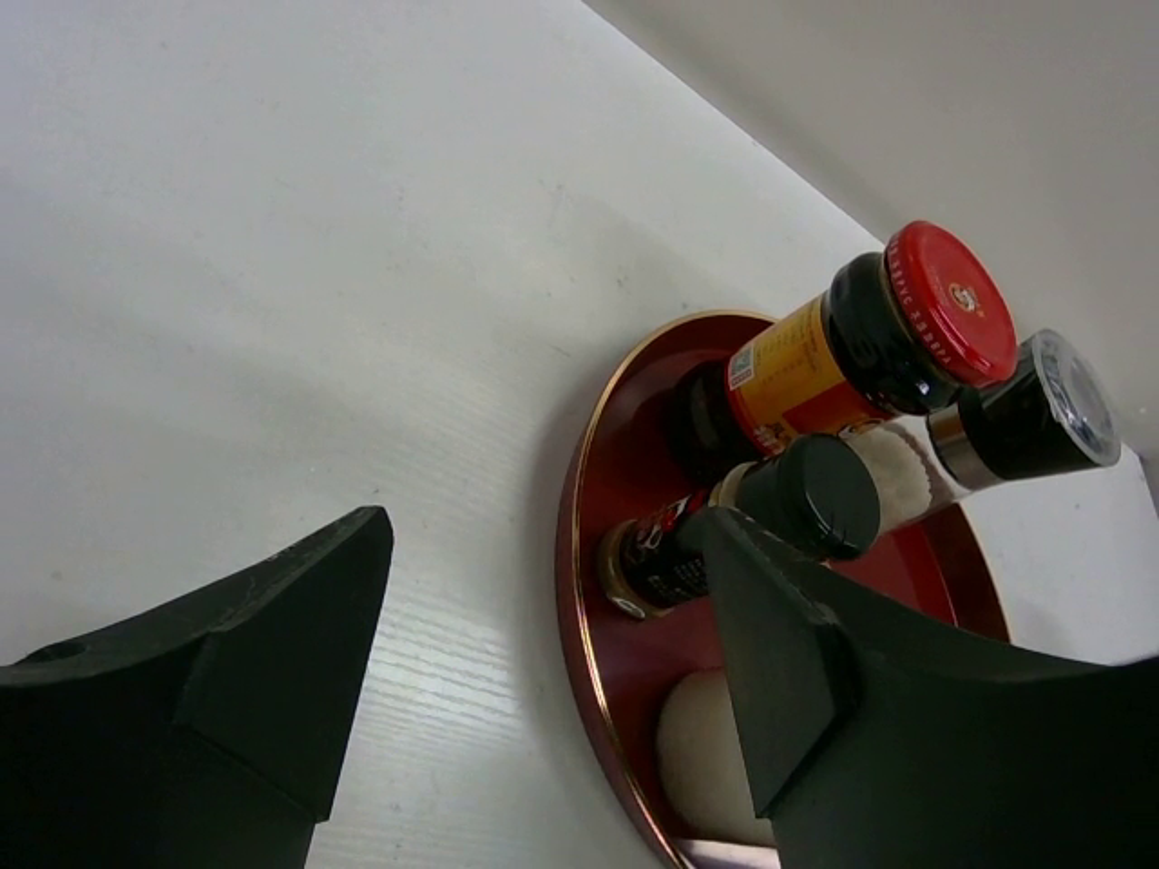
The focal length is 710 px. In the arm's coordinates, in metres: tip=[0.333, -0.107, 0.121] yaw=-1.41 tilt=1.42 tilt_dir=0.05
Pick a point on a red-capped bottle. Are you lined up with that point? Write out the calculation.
Red-capped bottle: at (911, 326)
Spot straight below the gripper: (359, 630)
Gap right in the picture ≈ 0.128 m
Gap up in the picture ≈ 0.091 m
Picture right, in the arm's axes = (cos(yaw), sin(yaw)) = (cos(-1.41), sin(-1.41)) = (0.160, -0.987)
Picture up, in the arm's axes = (-sin(yaw), cos(yaw)) = (0.987, 0.160)
Move = gap right × picture right + gap up × picture up = 0.128 × (0.160, -0.987) + 0.091 × (0.987, 0.160) = (0.110, -0.112) m
Goal = tip + move = (0.333, -0.107) + (0.110, -0.112) = (0.443, -0.219) m
Length of the move = √(0.110² + (-0.112)²) = 0.157 m
Lined up (within 0.02 m)? 0.157 ≥ 0.02, so no
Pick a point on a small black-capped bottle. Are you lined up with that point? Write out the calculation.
Small black-capped bottle: at (810, 496)
Spot straight below the gripper: (359, 630)
Gap right in the picture ≈ 0.090 m
Gap up in the picture ≈ 0.028 m
Picture right, in the arm's axes = (cos(yaw), sin(yaw)) = (cos(-1.41), sin(-1.41)) = (0.160, -0.987)
Picture up, in the arm's axes = (-sin(yaw), cos(yaw)) = (0.987, 0.160)
Move = gap right × picture right + gap up × picture up = 0.090 × (0.160, -0.987) + 0.028 × (0.987, 0.160) = (0.042, -0.084) m
Goal = tip + move = (0.333, -0.107) + (0.042, -0.084) = (0.375, -0.191) m
Length of the move = √(0.042² + (-0.084)²) = 0.094 m
Lined up (within 0.02 m)? 0.094 ≥ 0.02, so no
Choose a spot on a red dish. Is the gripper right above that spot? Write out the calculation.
Red dish: at (625, 665)
Spot straight below the gripper: (359, 630)
Gap right in the picture ≈ 0.104 m
Gap up in the picture ≈ -0.001 m
Picture right, in the arm's axes = (cos(yaw), sin(yaw)) = (cos(-1.41), sin(-1.41)) = (0.160, -0.987)
Picture up, in the arm's axes = (-sin(yaw), cos(yaw)) = (0.987, 0.160)
Move = gap right × picture right + gap up × picture up = 0.104 × (0.160, -0.987) + (-0.001) × (0.987, 0.160) = (0.016, -0.103) m
Goal = tip + move = (0.333, -0.107) + (0.016, -0.103) = (0.349, -0.210) m
Length of the move = √(0.016² + (-0.103)²) = 0.104 m
Lined up (within 0.02 m)? 0.104 ≥ 0.02, so no
